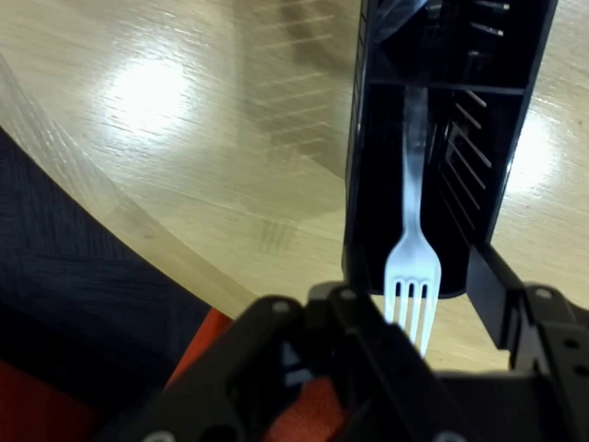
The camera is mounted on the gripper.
1. Say the depth of the spot at pixel (235, 263).
12.6 inches.
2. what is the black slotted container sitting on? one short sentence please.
the black container is sitting on a light wooden table.
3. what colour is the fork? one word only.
white
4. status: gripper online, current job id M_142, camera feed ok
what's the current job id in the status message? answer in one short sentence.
the current job id is M_142.
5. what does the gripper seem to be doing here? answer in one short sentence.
it seems to be picking up a fork from a cutlery tray or putting one into it.
6. Estimate the real-world distance between the spot at pixel (88, 40) and the white fork @ (412, 250).
8.0 inches.
